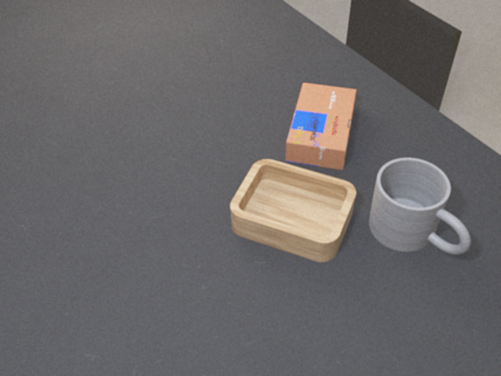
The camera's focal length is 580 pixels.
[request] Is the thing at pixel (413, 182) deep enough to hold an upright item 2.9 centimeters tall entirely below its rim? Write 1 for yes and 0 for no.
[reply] 1
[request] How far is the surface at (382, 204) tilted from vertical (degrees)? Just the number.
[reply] 0
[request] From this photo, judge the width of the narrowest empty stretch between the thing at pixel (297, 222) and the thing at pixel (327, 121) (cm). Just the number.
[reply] 3.5
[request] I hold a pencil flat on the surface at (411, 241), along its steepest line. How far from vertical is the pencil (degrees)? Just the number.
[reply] 2
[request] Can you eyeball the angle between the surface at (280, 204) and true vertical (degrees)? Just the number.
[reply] 90
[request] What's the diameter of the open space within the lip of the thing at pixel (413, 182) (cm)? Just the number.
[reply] 6.7
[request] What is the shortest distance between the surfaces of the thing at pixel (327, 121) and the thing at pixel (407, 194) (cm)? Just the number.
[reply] 6.7
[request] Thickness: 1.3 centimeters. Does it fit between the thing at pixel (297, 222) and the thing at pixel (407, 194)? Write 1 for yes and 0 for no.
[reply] 1
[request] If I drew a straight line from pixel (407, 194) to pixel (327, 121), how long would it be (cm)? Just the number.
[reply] 13.6
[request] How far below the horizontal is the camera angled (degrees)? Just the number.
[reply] 47
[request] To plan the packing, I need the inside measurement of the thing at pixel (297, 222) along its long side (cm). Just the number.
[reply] 10.4
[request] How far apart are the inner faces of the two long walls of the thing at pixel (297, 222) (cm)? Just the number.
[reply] 7.6
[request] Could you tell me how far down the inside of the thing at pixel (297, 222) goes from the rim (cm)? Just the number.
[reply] 2.4
